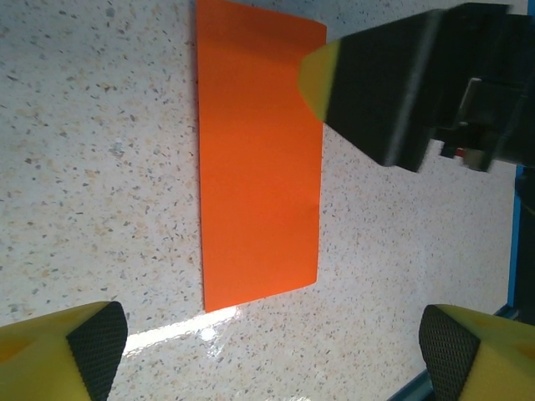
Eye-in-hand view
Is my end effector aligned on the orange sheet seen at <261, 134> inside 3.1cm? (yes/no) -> Yes
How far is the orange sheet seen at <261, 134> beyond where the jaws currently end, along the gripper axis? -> Roughly 6.0in ahead of the tips.
